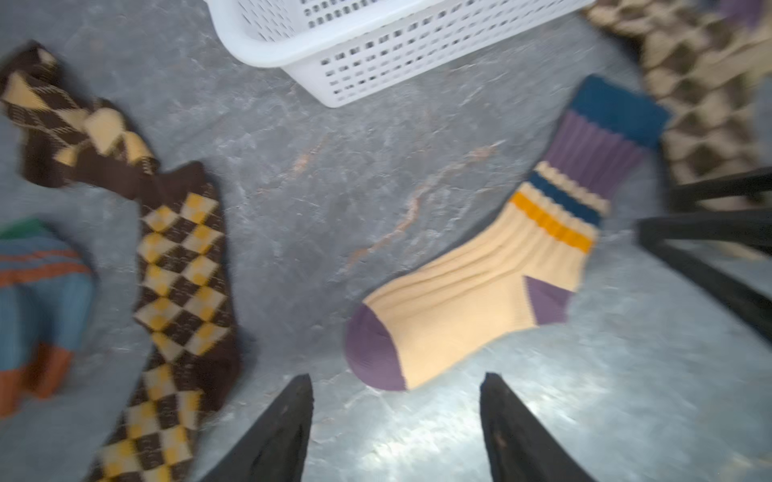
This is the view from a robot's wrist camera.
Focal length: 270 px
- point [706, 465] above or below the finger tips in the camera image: below
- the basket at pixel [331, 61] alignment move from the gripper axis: left by 0.040 meters and up by 0.105 meters
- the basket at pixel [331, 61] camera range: 0.186 meters
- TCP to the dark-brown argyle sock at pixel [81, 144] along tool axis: 0.206 meters
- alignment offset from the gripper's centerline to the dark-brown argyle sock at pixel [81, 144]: left by 0.293 meters and up by 0.046 meters
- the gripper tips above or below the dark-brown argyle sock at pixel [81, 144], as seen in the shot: below
